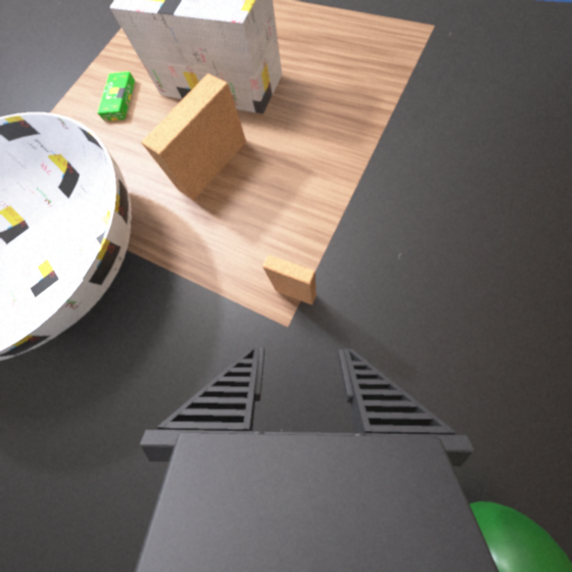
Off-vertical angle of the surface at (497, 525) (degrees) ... 26°
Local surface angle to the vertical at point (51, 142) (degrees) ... 27°
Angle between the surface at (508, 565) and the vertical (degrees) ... 53°
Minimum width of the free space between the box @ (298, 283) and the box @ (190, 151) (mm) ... 136 millimeters
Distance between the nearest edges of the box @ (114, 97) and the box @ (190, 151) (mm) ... 135 millimeters
